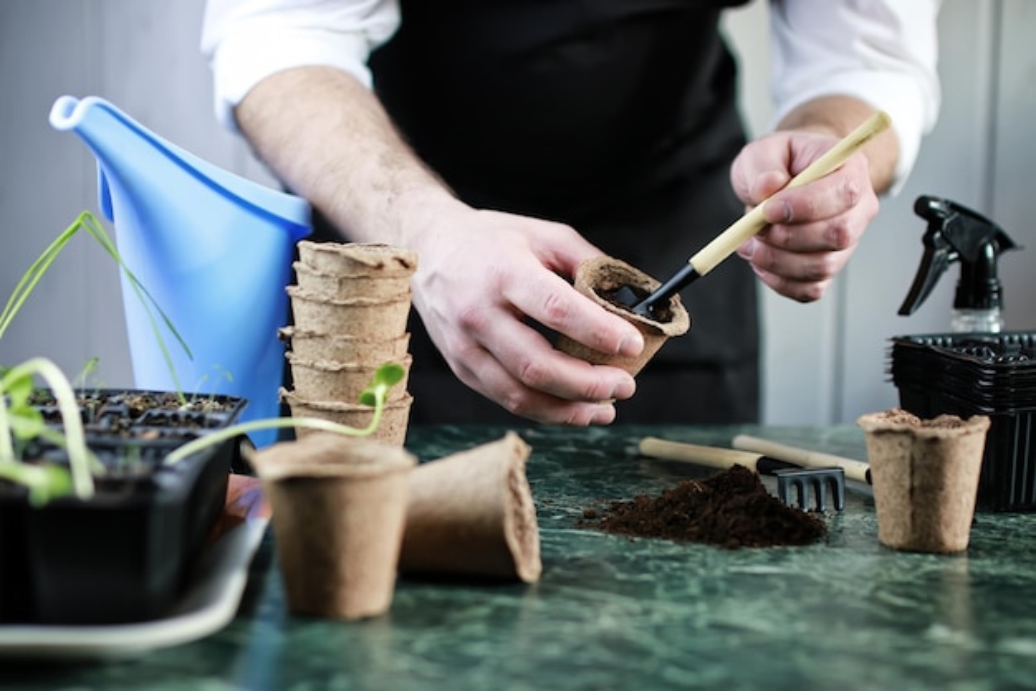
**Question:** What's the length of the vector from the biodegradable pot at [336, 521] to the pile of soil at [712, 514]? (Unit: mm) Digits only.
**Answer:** 256

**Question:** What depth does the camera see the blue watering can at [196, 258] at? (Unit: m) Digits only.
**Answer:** 1.233

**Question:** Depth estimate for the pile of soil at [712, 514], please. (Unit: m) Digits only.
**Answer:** 1.101

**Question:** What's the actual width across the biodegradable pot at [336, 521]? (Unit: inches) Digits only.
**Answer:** 3.5

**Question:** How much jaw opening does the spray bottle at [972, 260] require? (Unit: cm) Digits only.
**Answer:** 9.1

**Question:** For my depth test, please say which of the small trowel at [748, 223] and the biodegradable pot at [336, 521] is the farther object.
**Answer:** small trowel

